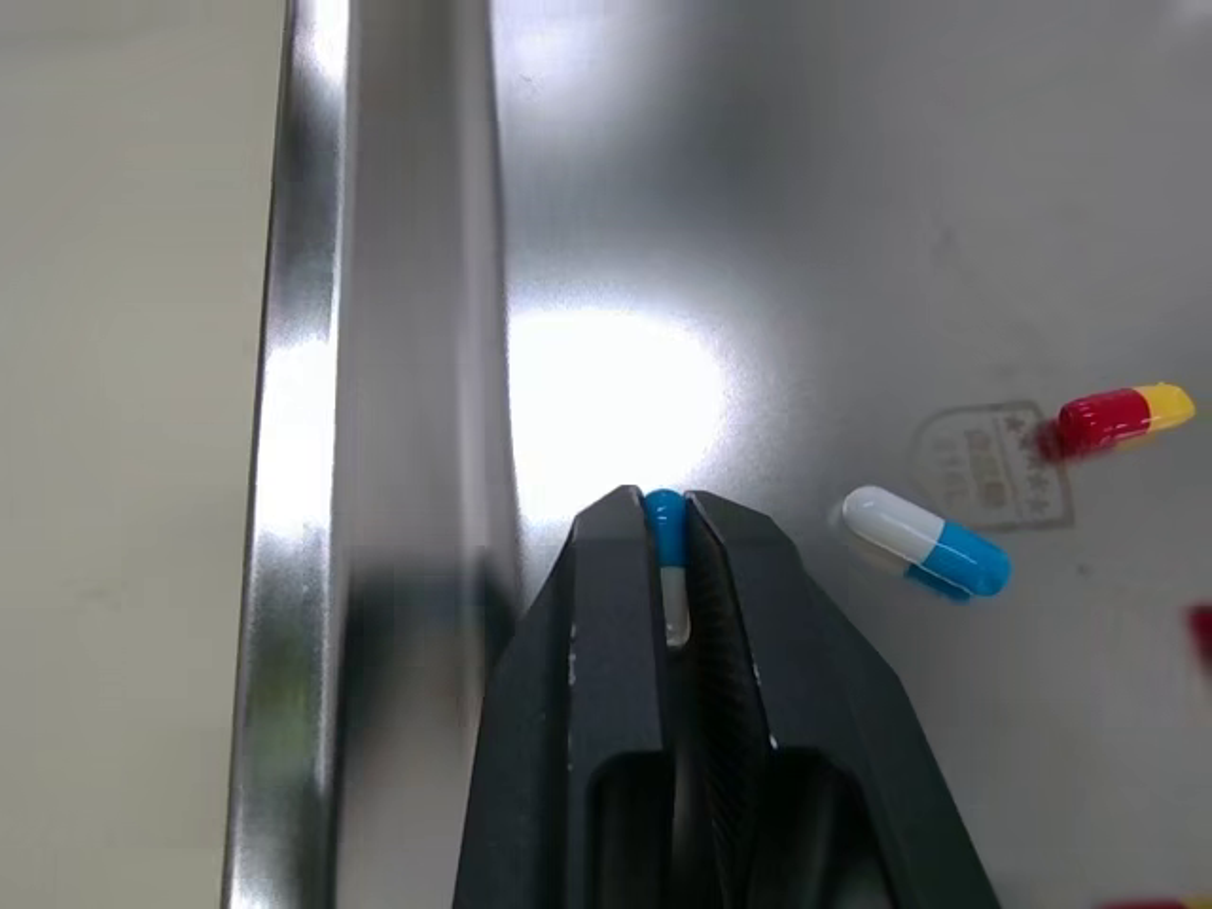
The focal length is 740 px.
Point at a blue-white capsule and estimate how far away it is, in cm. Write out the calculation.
Pixel: (891, 521)
Opposite edges: (845, 499), (1007, 581)
Apparent size = √((1007 − 845)² + (581 − 499)²) = 182 px
Physical size ≈ 2.4 cm
Depth = focal length × physical size ÷ apparent size = 740 × 2.4 ÷ 182 = 9.8 cm
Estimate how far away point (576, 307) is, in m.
0.12
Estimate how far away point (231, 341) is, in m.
0.12
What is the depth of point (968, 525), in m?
0.11
